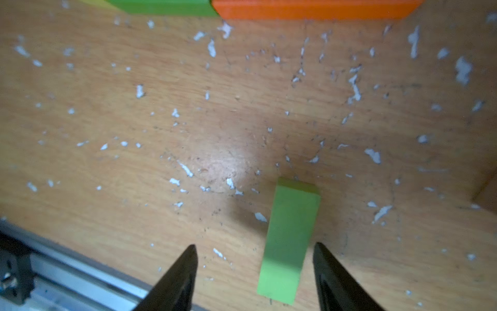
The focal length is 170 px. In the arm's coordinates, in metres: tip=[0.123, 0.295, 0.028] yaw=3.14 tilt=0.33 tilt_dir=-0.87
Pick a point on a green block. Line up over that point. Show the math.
Green block: at (297, 198)
Where the gripper would land: (260, 225)
Error right in the picture ≈ 0.023 m
Error up in the picture ≈ 0.027 m
Picture right, in the arm's axes = (cos(yaw), sin(yaw)) = (cos(3.14), sin(3.14)) = (-1.000, 0.002)
Picture up, in the arm's axes = (-sin(yaw), cos(yaw)) = (-0.002, -1.000)
Move = error right × picture right + error up × picture up = 0.023 × (-1.000, 0.002) + 0.027 × (-0.002, -1.000) = (-0.023, -0.027) m
Target = tip + move = (0.123, 0.295) + (-0.023, -0.027) = (0.100, 0.268) m
Distance to move = √((-0.023)² + (-0.027)²) = 0.035 m
Lined up to begin with (within 0.02 m)? 0.035 ≥ 0.02, so no
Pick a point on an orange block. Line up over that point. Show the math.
Orange block: at (318, 11)
Where the gripper would land: (260, 225)
Error right in the picture ≈ 0.027 m
Error up in the picture ≈ 0.112 m
Picture right, in the arm's axes = (cos(yaw), sin(yaw)) = (cos(3.14), sin(3.14)) = (-1.000, 0.002)
Picture up, in the arm's axes = (-sin(yaw), cos(yaw)) = (-0.002, -1.000)
Move = error right × picture right + error up × picture up = 0.027 × (-1.000, 0.002) + 0.112 × (-0.002, -1.000) = (-0.027, -0.112) m
Target = tip + move = (0.123, 0.295) + (-0.027, -0.112) = (0.096, 0.183) m
Distance to move = √((-0.027)² + (-0.112)²) = 0.115 m
Lined up to begin with (within 0.02 m)? 0.115 ≥ 0.02, so no
